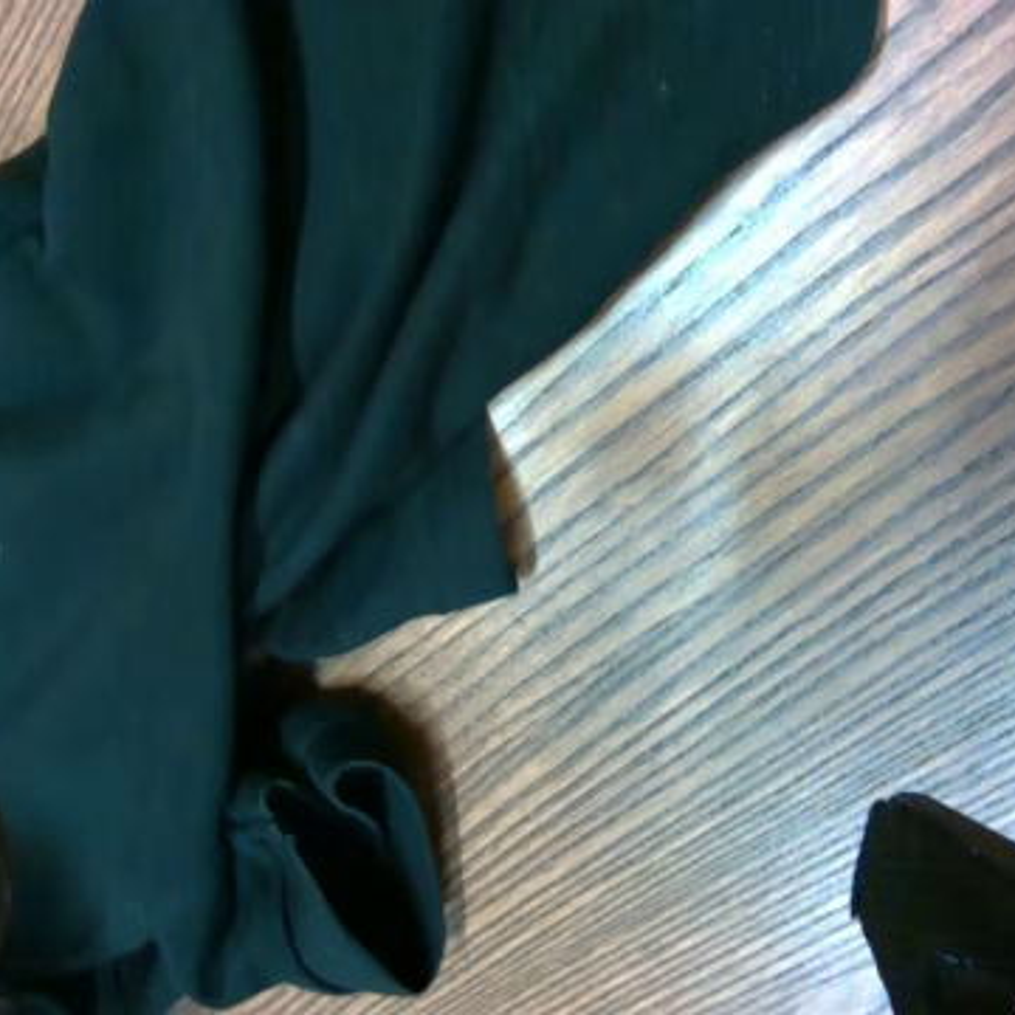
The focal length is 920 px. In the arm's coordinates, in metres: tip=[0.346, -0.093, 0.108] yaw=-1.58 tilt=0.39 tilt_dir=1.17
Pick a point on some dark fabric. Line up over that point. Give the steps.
Dark fabric: pixel (111, 475)
Spot straight below the gripper: (623, 524)
Error right in the picture ≈ -0.128 m
Error up in the picture ≈ 0.002 m
Picture right, in the arm's axes = (cos(yaw), sin(yaw)) = (cos(-1.58), sin(-1.58)) = (-0.009, -1.000)
Picture up, in the arm's axes = (-sin(yaw), cos(yaw)) = (1.000, -0.009)
Move = error right * picture right + error up * picture up = -0.128 * (-0.009, -1.000) + 0.002 * (1.000, -0.009) = (0.003, 0.128) m
New position = tip + move = (0.346, -0.093) + (0.003, 0.128) = (0.349, 0.035) m
Length of the move = sqrt(0.003^2 + 0.128^2) = 0.128 m
Lined up already (within 0.02 m)? 0.128 >= 0.02, so no
